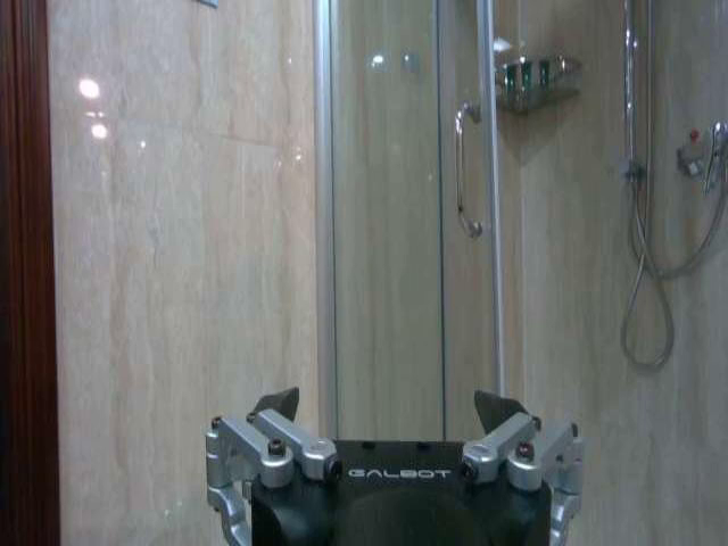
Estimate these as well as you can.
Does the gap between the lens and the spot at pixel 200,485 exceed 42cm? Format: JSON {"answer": true}
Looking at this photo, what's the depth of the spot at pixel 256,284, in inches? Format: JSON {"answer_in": 32.7}
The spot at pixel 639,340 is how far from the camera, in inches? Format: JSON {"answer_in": 43.0}
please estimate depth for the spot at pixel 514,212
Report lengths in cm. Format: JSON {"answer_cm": 138.1}
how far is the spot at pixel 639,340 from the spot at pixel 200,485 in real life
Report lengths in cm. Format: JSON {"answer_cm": 120.7}
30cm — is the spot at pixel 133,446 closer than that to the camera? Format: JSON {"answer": false}
